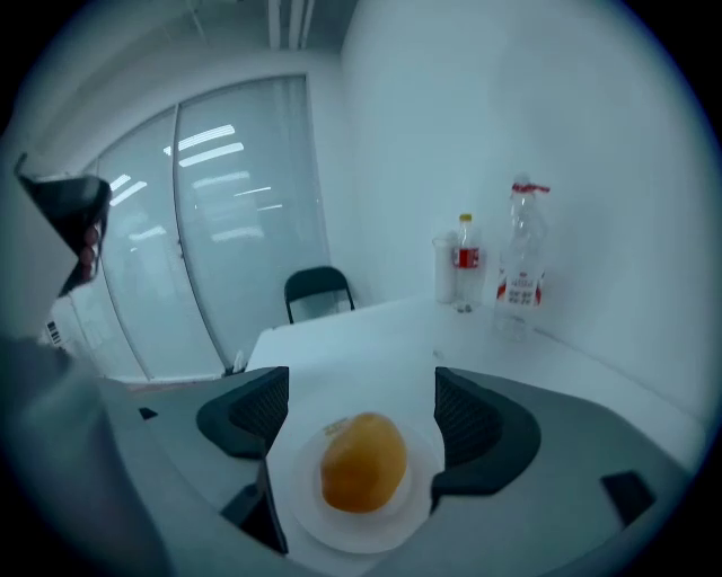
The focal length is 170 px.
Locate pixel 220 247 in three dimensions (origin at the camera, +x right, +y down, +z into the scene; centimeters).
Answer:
(-103.5, -28.8, 104.1)

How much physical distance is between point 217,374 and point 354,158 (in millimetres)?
2177

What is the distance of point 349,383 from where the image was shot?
0.837 feet

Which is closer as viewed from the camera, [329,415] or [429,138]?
[329,415]

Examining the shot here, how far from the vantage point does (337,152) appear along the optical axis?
3.542ft

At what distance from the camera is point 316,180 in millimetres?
1126

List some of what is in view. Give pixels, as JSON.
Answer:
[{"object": "round white plate", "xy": [337, 539]}]

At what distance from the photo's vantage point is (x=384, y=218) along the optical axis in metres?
0.826

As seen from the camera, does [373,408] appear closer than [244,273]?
Yes

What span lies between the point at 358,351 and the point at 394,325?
12.4 centimetres

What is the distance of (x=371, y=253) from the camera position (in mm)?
1100

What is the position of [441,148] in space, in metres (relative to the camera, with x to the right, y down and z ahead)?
(0.231, -0.391, 0.377)

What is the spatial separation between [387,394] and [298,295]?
104.2 cm

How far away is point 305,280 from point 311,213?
1.634 ft

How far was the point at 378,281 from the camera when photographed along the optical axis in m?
1.071

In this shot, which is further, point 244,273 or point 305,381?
point 244,273

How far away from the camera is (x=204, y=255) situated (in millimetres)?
1013

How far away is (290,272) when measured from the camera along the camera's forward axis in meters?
1.234
